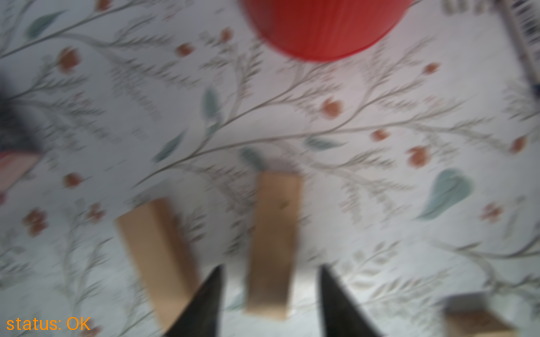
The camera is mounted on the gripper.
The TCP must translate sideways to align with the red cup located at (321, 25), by 1 inch right.
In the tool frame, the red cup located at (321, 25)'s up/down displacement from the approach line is 4 inches up.
